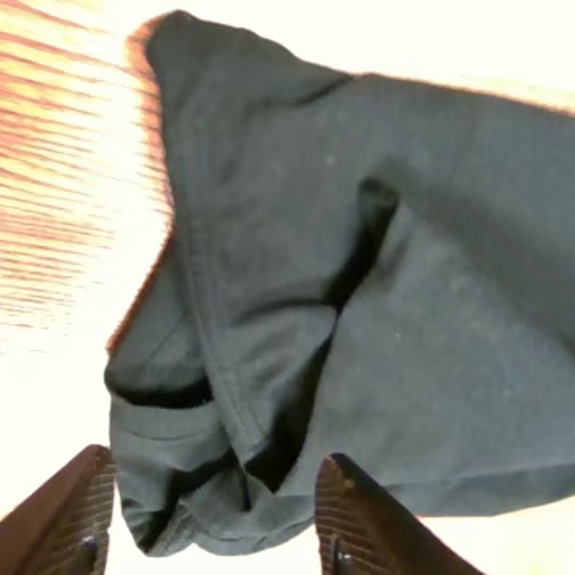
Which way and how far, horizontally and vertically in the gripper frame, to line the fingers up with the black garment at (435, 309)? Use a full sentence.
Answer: The in-plane displacement from the gripper axis to the black garment at (435, 309) amounts to 94mm right and 34mm down.
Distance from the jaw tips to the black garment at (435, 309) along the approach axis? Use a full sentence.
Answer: In the pointing direction, the distance still to close between the jaws and the black garment at (435, 309) is 126mm.
